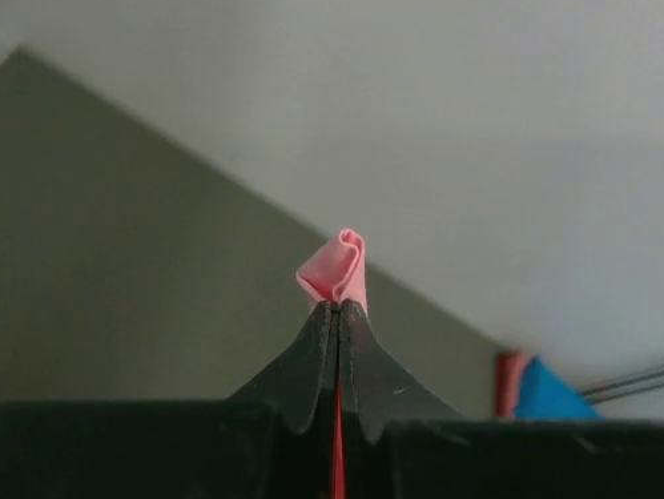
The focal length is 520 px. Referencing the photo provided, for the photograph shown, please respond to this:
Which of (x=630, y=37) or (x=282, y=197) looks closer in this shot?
(x=630, y=37)

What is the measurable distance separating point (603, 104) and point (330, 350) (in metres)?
0.585

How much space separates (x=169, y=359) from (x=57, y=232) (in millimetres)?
187

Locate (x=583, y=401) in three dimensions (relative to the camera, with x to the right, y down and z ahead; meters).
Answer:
(0.477, 0.288, 0.977)

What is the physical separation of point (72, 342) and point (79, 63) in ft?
1.163

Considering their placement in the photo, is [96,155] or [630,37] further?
[96,155]

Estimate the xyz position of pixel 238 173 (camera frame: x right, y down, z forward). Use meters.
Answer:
(-0.135, -0.110, 0.752)

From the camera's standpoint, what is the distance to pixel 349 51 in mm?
576

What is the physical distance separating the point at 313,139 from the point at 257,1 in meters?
0.185

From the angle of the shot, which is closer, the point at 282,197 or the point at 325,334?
the point at 325,334

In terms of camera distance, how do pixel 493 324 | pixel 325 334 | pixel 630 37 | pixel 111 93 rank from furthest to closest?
1. pixel 493 324
2. pixel 111 93
3. pixel 630 37
4. pixel 325 334

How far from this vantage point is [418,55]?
56.5cm

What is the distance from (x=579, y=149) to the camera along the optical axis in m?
0.624

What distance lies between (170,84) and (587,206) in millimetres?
568

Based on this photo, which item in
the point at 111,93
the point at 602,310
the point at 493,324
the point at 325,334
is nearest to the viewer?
the point at 325,334

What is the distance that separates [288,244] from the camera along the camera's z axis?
0.770m

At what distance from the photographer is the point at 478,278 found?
2.787ft

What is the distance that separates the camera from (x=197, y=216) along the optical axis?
0.692 meters

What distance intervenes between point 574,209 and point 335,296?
0.645m

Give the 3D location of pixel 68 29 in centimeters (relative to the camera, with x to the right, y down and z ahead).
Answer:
(-31.4, -26.2, 61.4)

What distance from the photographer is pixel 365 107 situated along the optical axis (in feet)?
2.066

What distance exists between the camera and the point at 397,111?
24.63 inches

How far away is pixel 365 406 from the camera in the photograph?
7.7 cm
